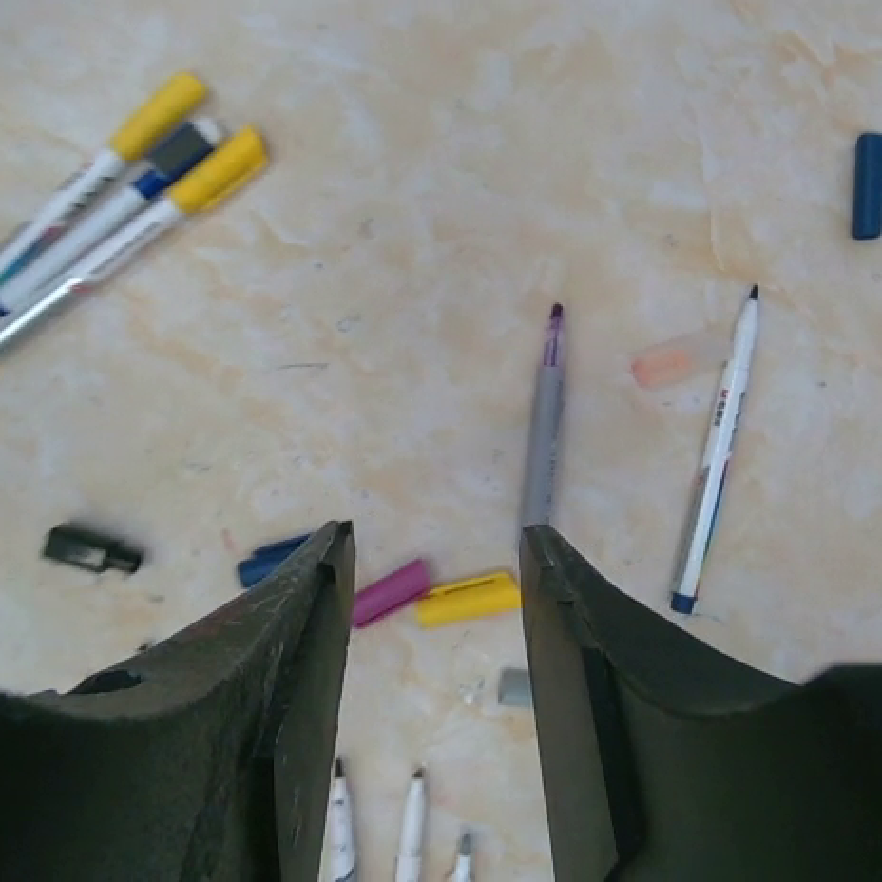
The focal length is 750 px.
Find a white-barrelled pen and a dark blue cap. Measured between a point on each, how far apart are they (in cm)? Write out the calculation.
White-barrelled pen: at (348, 854), depth: about 28.5 cm
Dark blue cap: at (871, 145), depth: about 30.0 cm
Gap across the image: about 35.0 cm
Depth gap = 30.0 - 28.5 = 1.5 cm
Distance = sqrt(gap across the image^2 + depth gap^2) = sqrt(35.0^2 + 1.5^2) = 35.0 cm
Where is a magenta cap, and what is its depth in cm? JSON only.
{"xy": [398, 588], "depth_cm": 28.5}
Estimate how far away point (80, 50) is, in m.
0.287
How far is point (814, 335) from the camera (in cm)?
30.8
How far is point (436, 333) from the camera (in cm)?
29.7
